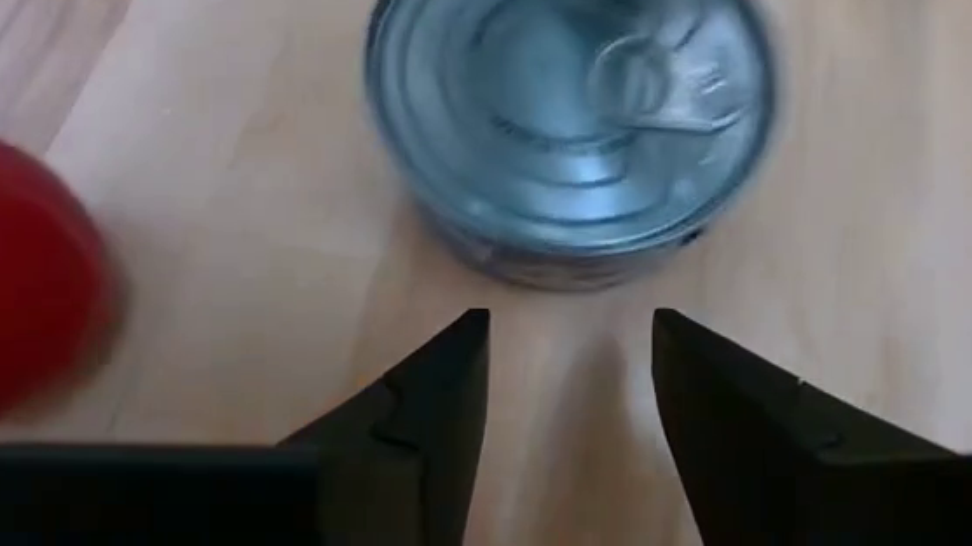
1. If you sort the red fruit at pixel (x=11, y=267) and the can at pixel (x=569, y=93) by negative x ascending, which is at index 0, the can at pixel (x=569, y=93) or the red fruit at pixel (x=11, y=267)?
the can
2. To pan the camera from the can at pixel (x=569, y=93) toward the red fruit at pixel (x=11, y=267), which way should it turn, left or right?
left
